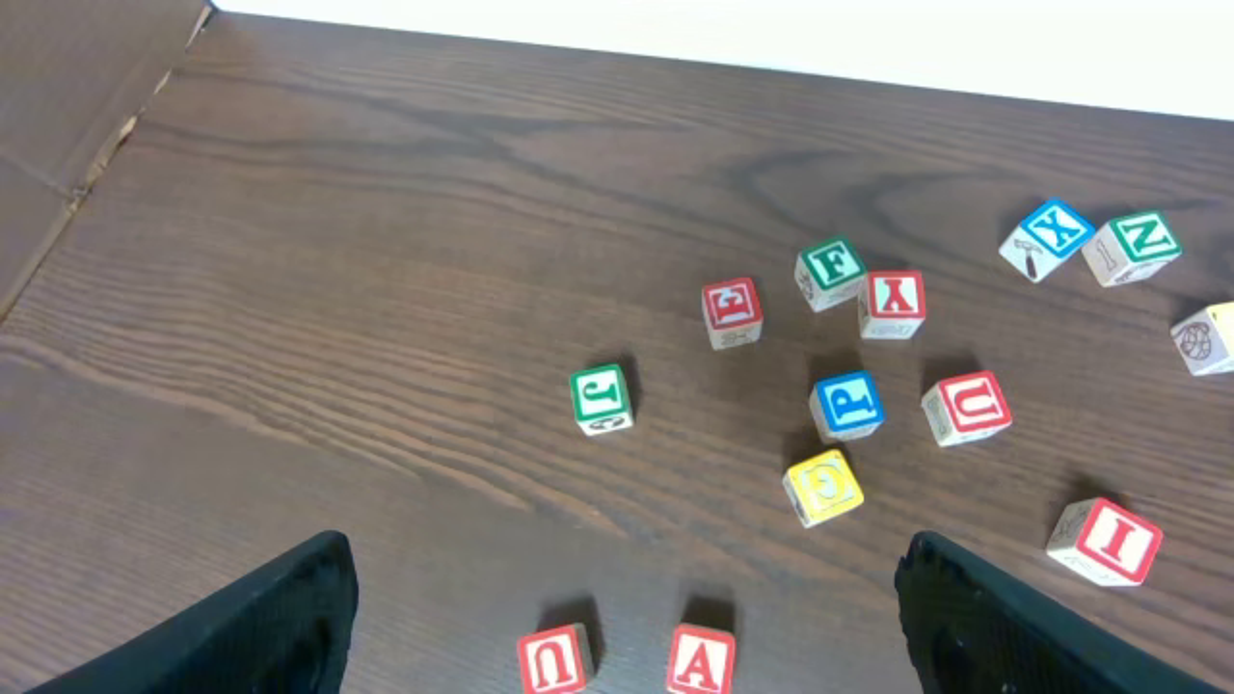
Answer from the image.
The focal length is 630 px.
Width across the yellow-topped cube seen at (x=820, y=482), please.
1.4 inches.
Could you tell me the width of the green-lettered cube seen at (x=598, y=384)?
1.2 inches.
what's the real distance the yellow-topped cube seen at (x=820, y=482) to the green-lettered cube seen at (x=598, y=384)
5.2 inches.
